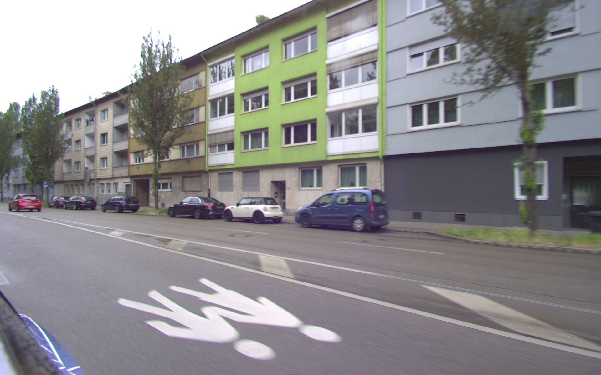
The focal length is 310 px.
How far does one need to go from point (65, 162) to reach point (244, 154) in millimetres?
38052

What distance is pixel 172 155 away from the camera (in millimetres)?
29500

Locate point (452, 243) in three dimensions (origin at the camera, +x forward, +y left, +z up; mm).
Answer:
(9690, -4851, -1739)

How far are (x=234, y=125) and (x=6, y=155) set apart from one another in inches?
2105

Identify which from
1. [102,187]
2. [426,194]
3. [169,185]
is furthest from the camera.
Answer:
[102,187]

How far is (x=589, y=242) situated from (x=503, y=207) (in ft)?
16.8

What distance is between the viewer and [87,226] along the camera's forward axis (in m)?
15.1

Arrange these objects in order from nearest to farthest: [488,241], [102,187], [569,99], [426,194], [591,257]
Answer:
1. [591,257]
2. [488,241]
3. [569,99]
4. [426,194]
5. [102,187]

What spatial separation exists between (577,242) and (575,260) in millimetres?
2370

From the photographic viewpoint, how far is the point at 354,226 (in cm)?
1286

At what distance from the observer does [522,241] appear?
375 inches

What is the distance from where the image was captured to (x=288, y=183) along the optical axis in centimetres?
2113

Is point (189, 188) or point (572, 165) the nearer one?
point (572, 165)

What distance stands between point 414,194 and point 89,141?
4400 centimetres

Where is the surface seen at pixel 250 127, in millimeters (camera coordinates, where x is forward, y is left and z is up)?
(22912, 3299, 4237)

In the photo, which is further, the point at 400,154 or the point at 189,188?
the point at 189,188

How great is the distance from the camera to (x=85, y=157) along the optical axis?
4204 cm

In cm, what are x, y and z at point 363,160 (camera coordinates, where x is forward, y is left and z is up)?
(1771, -386, 145)

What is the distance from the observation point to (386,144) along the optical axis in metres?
16.6

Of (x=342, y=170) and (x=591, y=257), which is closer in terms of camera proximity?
(x=591, y=257)

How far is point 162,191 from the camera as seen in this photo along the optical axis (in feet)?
105

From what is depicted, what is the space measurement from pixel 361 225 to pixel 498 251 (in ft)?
17.0

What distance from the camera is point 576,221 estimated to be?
42.7 feet
